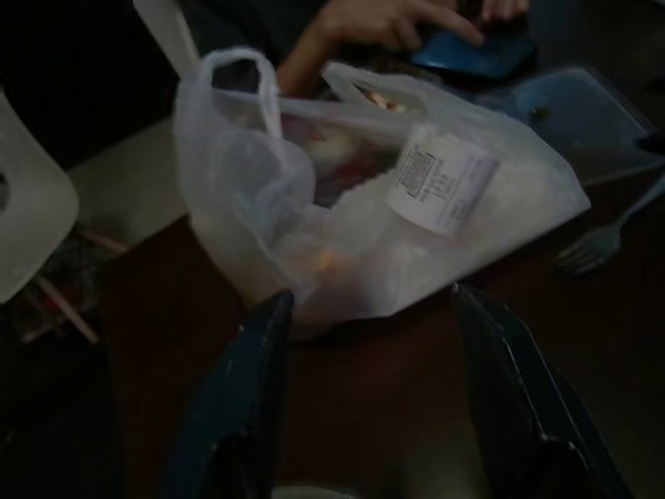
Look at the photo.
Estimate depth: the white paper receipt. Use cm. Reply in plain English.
The image puts the white paper receipt at a depth of 25.2 centimetres.
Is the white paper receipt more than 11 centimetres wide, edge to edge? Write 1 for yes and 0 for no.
0
